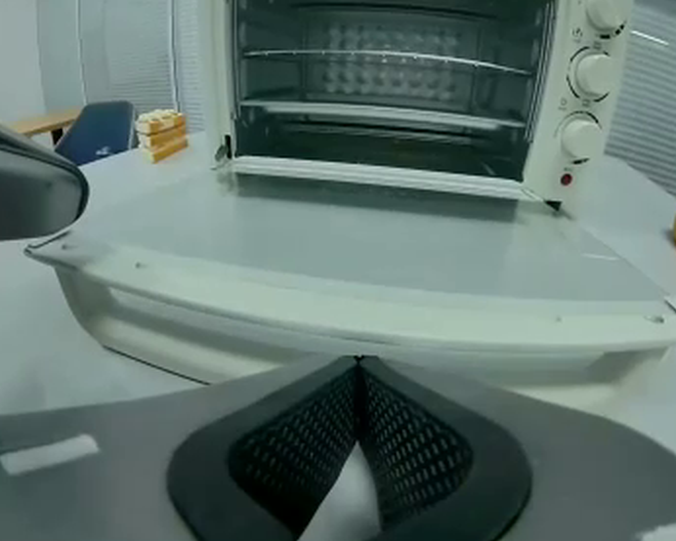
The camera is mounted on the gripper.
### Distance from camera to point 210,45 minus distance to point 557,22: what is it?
7.0 centimeters behind.

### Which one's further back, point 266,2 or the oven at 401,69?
Farther: the oven at 401,69

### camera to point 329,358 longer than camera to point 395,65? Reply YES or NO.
NO

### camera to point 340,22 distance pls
Looks like 36.1 centimeters.

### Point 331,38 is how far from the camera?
38.3 centimeters, roughly.

